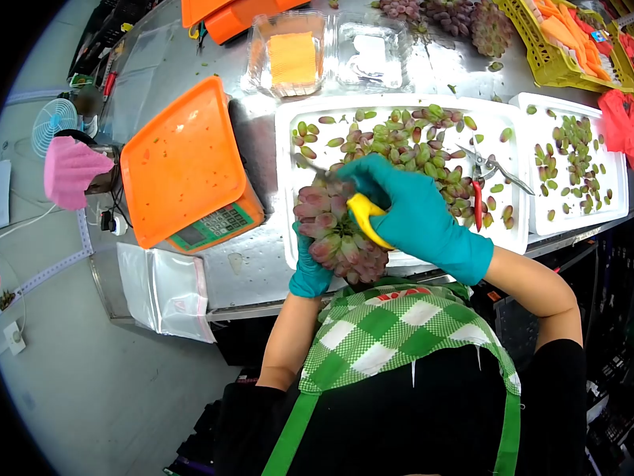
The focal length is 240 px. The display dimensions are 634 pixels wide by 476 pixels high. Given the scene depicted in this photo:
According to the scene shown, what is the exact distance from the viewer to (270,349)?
0.353 metres

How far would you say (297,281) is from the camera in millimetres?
340

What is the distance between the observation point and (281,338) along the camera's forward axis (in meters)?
0.346

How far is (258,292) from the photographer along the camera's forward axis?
52.0 centimetres

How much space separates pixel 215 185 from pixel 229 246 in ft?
0.597

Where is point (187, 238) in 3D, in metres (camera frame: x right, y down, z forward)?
(-0.274, 0.001, 0.462)

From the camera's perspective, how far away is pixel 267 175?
18.09 inches

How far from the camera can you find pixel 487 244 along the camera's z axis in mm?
184

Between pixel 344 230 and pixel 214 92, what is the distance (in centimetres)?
32.6

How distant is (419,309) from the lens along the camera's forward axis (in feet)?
0.672

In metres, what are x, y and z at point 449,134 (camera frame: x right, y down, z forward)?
(0.236, -0.193, 0.367)

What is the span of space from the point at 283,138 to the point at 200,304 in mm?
438

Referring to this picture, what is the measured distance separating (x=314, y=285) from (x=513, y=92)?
0.575m

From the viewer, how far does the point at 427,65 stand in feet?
1.178

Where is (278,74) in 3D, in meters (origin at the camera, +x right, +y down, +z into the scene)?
(-0.084, -0.309, 0.383)

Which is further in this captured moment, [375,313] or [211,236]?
[211,236]

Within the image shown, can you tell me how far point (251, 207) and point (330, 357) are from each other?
312mm

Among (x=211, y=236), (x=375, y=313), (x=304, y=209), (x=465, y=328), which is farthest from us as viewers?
(x=211, y=236)

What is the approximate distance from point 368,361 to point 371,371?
13mm

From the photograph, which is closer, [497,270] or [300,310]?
[497,270]

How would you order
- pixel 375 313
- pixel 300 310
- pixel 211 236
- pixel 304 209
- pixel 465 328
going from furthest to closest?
pixel 211 236 > pixel 300 310 > pixel 304 209 > pixel 375 313 > pixel 465 328

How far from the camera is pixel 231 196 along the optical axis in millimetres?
362

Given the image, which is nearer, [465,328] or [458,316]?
[465,328]
